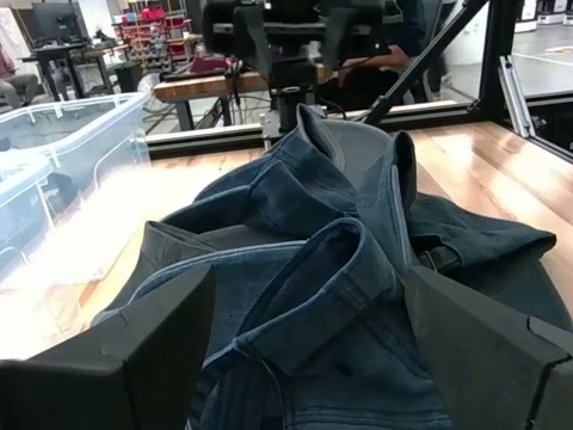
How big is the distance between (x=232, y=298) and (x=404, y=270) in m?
0.102

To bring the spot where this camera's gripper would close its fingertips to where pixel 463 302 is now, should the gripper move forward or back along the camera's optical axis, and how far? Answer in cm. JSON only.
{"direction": "back", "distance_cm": 2.8}

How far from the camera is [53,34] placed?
3668mm

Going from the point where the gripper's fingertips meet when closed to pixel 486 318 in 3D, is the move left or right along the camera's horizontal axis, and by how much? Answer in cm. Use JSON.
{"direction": "right", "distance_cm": 3.0}

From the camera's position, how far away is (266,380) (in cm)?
21.6

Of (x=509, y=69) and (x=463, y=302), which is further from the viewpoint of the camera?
(x=509, y=69)

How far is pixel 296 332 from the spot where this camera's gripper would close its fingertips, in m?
0.104

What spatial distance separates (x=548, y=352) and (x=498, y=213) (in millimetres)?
429

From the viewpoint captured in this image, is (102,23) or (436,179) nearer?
(436,179)

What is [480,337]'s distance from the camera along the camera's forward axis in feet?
0.246

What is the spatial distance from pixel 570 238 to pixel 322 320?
1.028 ft

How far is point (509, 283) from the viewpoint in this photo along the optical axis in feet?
1.016

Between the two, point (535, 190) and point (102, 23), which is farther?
point (102, 23)

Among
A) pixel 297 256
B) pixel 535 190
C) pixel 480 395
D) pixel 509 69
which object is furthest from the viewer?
pixel 509 69

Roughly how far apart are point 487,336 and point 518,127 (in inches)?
28.41

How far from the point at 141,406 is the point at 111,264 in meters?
0.415

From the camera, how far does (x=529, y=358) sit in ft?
0.205

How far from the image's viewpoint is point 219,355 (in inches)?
8.09

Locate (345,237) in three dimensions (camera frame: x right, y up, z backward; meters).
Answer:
(0.033, -0.013, -0.220)

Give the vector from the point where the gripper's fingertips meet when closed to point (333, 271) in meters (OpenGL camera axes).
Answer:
(0.017, -0.012, -0.110)

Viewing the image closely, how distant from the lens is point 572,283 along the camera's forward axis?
31.6 cm

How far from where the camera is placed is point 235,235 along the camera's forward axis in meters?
0.362

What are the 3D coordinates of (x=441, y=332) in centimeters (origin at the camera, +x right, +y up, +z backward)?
(3.6, -2.7, -8.9)

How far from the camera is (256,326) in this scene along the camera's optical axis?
219 millimetres

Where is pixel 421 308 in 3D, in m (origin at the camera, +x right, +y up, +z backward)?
(0.034, -0.024, -0.098)

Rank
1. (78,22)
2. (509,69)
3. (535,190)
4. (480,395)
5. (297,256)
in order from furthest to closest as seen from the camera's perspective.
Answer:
(78,22), (509,69), (535,190), (297,256), (480,395)

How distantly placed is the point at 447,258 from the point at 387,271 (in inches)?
4.66
